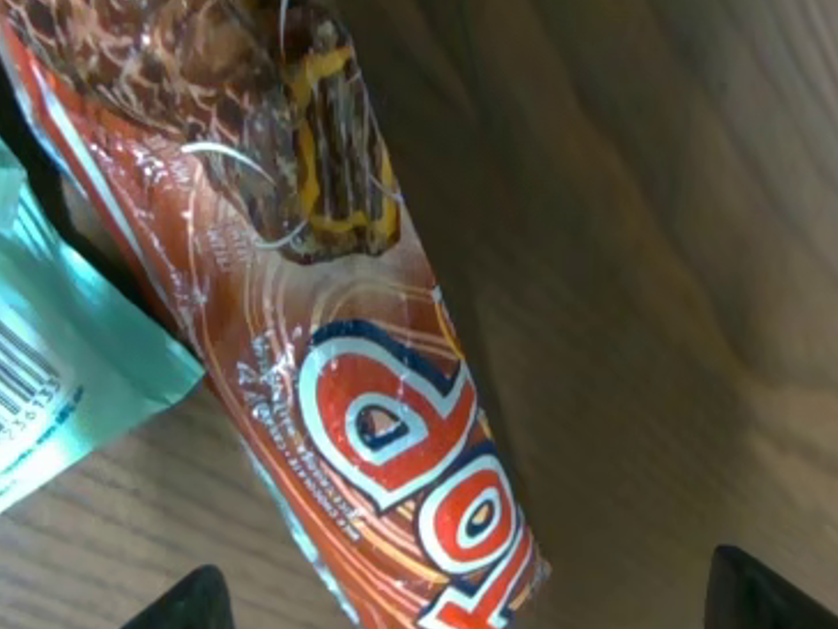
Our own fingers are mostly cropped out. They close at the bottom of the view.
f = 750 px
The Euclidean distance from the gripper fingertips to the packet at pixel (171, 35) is 80 millimetres.
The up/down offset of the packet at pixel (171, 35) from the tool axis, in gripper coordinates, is 68 millimetres up.
